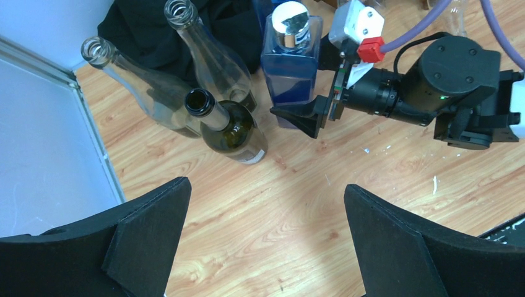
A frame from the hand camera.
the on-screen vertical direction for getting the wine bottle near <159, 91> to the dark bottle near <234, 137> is down
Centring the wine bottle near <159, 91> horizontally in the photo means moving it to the right.
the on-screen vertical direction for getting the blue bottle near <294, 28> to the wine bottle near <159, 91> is down
